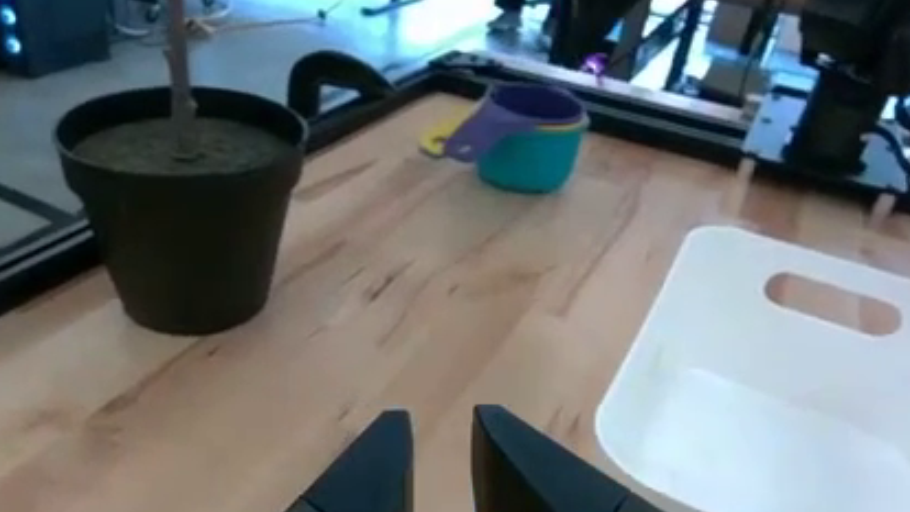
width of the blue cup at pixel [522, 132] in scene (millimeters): 88
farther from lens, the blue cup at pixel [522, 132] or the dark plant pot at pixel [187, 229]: blue cup
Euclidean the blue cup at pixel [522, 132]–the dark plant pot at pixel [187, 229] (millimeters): 298
